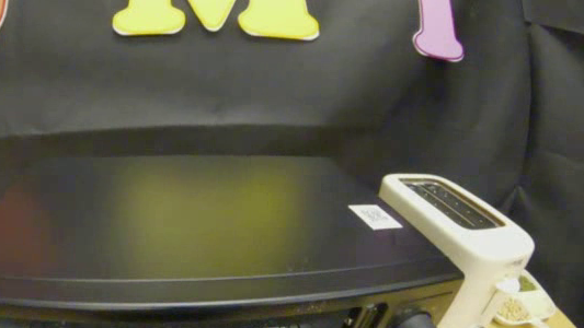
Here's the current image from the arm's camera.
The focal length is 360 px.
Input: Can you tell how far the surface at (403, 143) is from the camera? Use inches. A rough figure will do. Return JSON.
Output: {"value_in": 28}
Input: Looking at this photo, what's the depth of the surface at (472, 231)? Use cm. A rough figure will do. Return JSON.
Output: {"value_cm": 32}
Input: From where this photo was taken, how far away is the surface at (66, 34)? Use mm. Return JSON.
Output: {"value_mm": 436}
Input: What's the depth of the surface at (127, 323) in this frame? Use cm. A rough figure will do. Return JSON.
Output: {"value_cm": 13}
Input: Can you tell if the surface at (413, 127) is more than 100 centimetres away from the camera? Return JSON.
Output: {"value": false}
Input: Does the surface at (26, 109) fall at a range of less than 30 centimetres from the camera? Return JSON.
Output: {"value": false}
